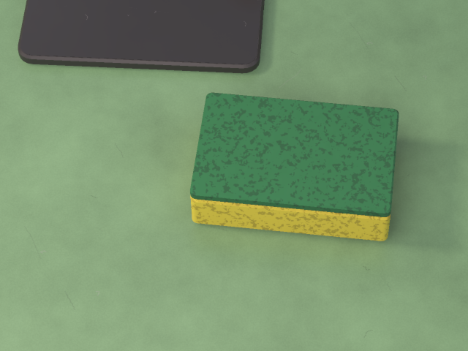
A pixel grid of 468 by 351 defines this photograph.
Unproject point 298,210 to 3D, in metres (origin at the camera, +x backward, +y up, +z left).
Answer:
(-0.867, -0.020, -0.037)

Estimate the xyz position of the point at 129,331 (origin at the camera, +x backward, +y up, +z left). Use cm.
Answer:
(-85.2, -8.7, 5.9)

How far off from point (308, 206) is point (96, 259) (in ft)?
0.415

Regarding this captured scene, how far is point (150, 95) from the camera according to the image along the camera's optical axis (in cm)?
94.7

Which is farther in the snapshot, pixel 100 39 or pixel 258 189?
pixel 100 39

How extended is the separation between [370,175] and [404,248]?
0.157 ft

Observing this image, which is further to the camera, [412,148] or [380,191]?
[412,148]

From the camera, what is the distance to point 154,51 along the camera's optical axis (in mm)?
957

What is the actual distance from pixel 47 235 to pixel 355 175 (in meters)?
0.183

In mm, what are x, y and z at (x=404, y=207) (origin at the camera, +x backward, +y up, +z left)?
(-897, -19, -100)

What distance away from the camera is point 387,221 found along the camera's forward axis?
2.837 ft

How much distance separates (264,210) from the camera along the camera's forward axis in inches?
34.28

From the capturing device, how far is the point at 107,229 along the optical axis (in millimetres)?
891

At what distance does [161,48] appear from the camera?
95.8 cm

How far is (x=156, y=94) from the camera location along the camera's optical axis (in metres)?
0.948

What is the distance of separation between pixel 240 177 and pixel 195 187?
2.7 centimetres

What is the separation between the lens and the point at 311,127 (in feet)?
2.924

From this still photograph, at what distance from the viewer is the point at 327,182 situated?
869 millimetres

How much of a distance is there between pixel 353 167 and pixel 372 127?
31mm

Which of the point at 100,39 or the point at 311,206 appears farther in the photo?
the point at 100,39

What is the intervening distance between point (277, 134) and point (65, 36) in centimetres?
16.5
